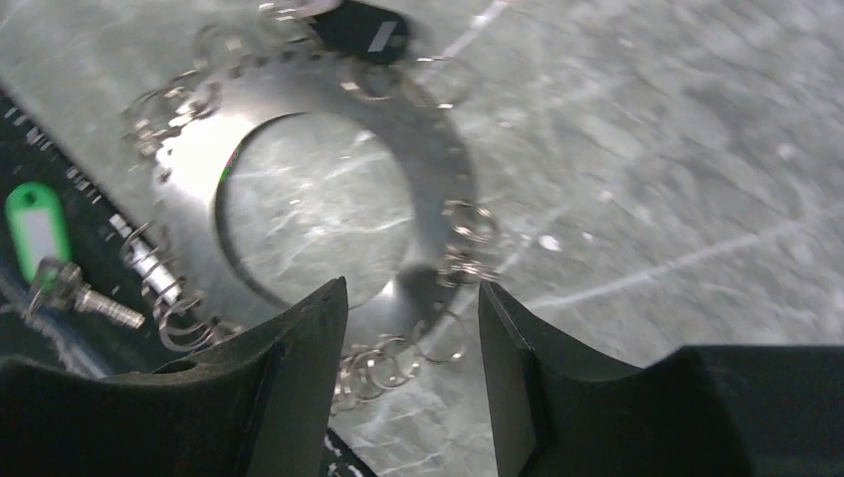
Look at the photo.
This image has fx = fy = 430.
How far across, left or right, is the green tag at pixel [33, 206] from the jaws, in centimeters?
left by 17.5
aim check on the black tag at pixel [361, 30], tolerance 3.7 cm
No.
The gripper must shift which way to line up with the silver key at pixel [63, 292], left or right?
left
